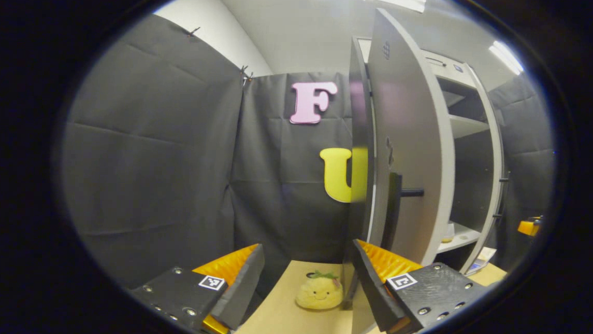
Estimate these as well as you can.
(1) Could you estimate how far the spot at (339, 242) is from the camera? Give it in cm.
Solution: 90.9 centimetres
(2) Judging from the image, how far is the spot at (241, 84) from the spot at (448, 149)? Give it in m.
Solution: 1.224 metres
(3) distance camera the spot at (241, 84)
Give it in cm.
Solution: 99.8 centimetres
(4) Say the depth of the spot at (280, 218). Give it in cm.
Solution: 90.9 centimetres
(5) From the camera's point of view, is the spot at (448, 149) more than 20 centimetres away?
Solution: no
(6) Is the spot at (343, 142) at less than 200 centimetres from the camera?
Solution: yes
